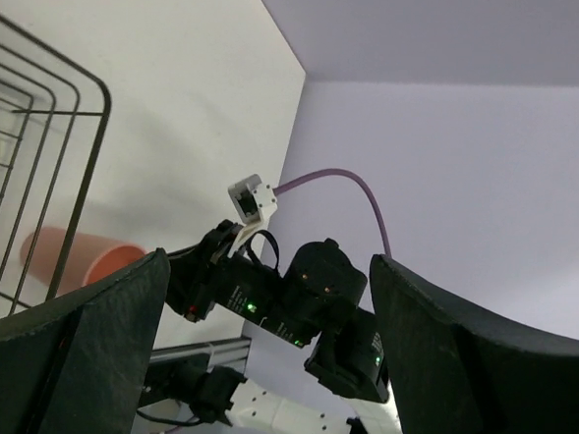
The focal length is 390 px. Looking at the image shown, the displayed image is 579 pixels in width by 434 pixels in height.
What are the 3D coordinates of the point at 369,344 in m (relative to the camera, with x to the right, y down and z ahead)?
(0.078, 0.124, 0.378)

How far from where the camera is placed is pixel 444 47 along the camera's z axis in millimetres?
780

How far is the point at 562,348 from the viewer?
0.058m

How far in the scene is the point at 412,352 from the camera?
0.333ft

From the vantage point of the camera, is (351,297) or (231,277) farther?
(231,277)

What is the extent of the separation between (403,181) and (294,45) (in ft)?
1.348

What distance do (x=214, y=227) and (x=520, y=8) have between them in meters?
0.660

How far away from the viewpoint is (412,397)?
102 mm

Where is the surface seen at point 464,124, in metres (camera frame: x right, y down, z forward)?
(0.403, -0.214, 0.886)

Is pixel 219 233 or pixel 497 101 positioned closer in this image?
pixel 219 233

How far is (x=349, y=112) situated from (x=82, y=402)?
98.7 centimetres

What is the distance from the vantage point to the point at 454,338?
0.251 feet

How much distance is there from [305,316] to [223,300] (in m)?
0.087

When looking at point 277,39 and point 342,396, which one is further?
point 277,39

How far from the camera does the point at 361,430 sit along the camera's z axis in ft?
1.824

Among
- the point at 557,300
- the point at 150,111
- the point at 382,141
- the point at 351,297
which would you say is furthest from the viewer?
the point at 382,141

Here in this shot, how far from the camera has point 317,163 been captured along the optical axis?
1.005 m

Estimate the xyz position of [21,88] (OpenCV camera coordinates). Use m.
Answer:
(-0.283, -0.135, 0.395)

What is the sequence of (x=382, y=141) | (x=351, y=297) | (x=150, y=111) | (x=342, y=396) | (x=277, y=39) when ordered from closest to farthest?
(x=351, y=297), (x=342, y=396), (x=150, y=111), (x=277, y=39), (x=382, y=141)

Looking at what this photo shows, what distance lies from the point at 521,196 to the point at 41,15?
0.877 m

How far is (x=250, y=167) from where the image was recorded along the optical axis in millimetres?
839

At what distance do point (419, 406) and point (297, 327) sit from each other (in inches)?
11.54

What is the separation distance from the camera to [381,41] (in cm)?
81.3
